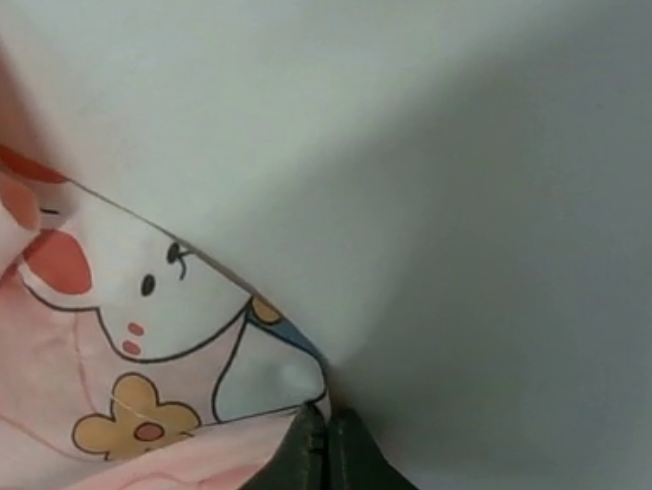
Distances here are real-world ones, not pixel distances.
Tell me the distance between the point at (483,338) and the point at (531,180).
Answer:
1.2 in
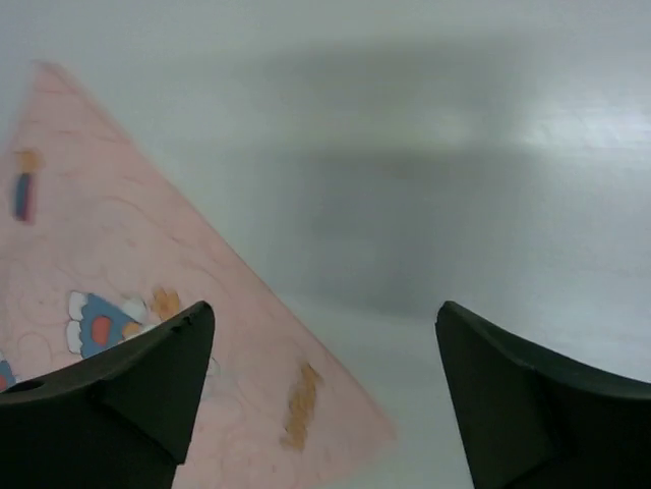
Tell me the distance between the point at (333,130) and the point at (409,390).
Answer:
6.7 in
